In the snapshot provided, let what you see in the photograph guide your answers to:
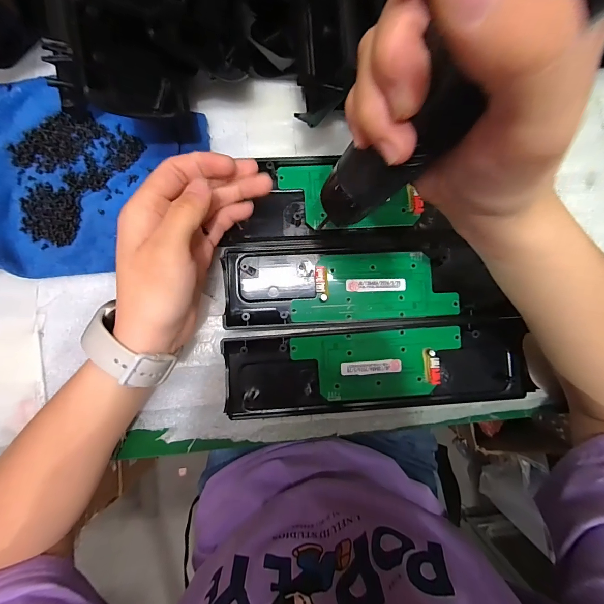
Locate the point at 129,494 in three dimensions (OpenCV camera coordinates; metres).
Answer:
(-0.542, 0.606, 1.037)

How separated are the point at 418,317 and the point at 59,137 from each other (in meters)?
0.336

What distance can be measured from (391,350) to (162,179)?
0.207m

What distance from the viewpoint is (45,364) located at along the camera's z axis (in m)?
0.276

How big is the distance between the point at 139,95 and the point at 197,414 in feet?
0.812

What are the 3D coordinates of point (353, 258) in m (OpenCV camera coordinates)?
(0.043, -0.037, 0.278)

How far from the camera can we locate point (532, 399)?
28.7 centimetres

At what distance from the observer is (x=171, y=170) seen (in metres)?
0.209

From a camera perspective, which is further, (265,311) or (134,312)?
(265,311)

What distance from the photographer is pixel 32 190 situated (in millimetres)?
278

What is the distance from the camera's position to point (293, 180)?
0.906 ft

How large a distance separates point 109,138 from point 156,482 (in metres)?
1.079

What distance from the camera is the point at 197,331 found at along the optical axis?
10.94 inches

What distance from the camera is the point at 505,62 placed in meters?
0.077

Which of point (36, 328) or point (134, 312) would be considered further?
point (36, 328)

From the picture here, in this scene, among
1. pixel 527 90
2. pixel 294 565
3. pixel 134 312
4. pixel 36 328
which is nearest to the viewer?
pixel 527 90

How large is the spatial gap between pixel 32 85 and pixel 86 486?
0.329 m

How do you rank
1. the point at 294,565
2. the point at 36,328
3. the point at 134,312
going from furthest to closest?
the point at 36,328
the point at 294,565
the point at 134,312

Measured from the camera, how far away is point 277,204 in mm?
281

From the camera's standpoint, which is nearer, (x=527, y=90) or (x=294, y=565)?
(x=527, y=90)

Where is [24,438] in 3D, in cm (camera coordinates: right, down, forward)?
(-19.0, 9.3, 22.7)

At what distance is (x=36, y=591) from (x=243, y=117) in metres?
0.378

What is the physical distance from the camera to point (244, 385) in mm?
275
